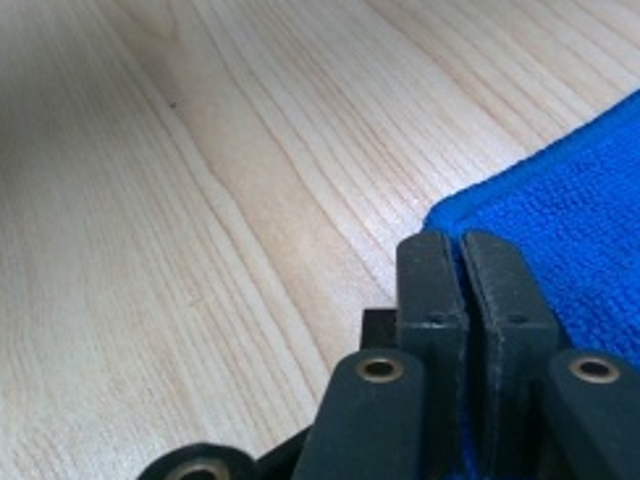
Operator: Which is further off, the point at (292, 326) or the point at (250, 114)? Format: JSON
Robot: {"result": "point at (250, 114)"}
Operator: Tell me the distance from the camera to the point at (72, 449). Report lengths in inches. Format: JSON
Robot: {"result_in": 5.1}
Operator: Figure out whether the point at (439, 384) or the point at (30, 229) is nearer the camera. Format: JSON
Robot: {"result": "point at (439, 384)"}
